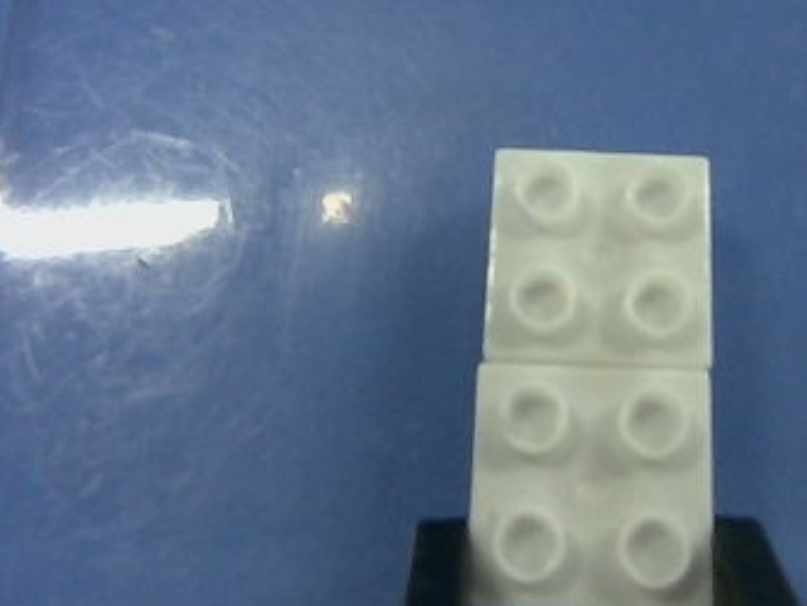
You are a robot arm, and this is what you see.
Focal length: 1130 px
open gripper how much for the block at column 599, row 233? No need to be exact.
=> 31 mm
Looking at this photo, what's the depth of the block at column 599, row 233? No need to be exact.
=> 162 mm
